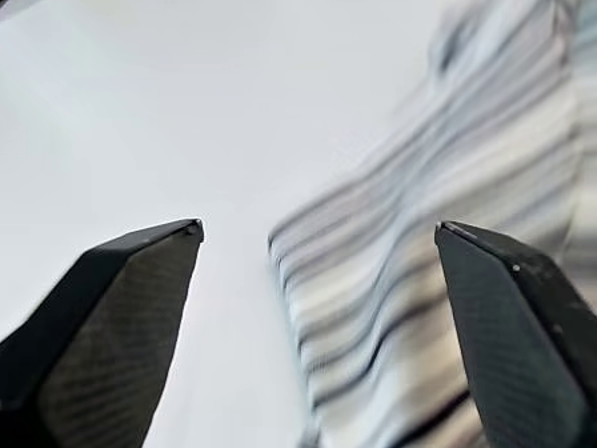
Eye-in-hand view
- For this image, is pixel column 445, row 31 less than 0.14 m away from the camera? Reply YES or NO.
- NO
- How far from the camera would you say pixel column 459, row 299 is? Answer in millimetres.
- 85 mm
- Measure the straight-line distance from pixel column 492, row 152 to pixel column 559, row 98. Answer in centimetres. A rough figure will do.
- 3 cm
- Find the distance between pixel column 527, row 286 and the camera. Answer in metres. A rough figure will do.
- 0.06 m
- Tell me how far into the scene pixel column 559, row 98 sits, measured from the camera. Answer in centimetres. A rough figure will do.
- 14 cm
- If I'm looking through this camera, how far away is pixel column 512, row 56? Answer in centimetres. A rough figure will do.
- 16 cm
